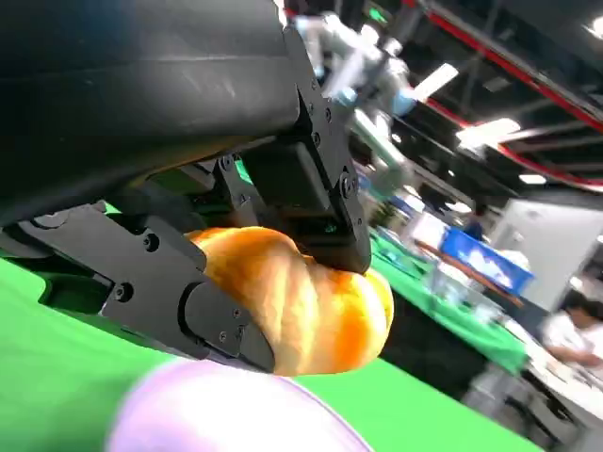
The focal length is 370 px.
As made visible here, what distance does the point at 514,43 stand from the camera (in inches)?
145.51

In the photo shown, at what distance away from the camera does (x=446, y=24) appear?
12.203 ft

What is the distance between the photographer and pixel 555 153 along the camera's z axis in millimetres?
5101

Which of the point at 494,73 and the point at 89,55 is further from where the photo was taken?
the point at 494,73

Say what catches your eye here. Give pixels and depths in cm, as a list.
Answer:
- plate [227, 414]: 25.3 cm

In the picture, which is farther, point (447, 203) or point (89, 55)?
point (447, 203)

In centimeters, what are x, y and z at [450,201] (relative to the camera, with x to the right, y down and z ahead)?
(210.4, -38.6, 540.9)

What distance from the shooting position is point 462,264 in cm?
96.5

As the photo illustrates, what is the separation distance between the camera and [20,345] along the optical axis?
0.710ft

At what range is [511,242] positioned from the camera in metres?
1.421

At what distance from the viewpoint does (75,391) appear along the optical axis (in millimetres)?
210

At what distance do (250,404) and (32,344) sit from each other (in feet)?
0.483

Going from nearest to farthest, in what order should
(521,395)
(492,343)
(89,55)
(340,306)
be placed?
(89,55)
(340,306)
(492,343)
(521,395)

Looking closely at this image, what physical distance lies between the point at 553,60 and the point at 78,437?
15.365 ft

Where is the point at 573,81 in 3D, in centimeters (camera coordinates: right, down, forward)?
(271.7, -149.4, 373.5)

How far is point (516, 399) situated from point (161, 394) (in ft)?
11.567

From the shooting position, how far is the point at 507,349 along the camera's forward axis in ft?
2.806

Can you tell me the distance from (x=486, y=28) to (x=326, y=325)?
4.387 metres
